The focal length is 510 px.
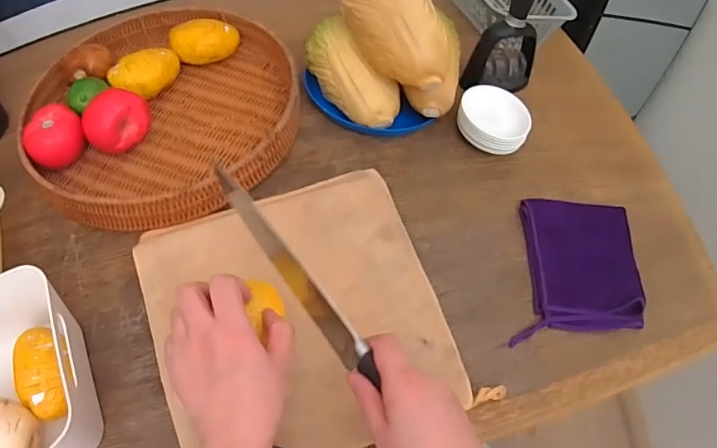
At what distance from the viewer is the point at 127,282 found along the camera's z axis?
48.3 cm

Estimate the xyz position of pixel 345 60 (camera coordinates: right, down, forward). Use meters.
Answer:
(-0.008, -0.189, 0.570)

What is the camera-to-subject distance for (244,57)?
669mm

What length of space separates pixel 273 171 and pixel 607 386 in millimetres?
434

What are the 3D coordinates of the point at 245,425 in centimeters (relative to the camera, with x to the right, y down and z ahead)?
(-7.5, 13.7, 32.3)

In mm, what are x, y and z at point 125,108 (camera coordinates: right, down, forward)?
(-245, -135, 510)

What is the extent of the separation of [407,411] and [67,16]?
0.760m

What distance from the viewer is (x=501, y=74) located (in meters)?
0.661

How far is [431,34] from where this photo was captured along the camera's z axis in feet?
1.687

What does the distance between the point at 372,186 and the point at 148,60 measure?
312mm

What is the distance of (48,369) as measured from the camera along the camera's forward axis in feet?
1.187

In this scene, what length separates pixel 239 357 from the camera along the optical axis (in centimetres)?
34.2

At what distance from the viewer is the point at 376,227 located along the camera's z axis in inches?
20.35

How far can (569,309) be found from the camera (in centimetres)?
50.8

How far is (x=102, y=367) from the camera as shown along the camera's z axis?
0.431 m

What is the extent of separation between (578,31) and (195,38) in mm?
608
